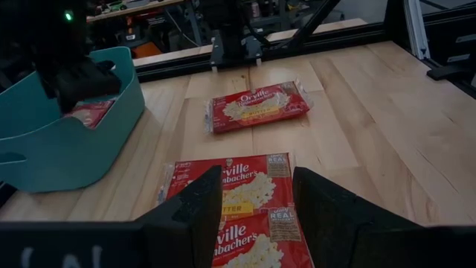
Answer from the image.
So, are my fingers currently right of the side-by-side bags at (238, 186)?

Yes

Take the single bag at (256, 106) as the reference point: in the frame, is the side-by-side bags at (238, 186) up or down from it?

Down

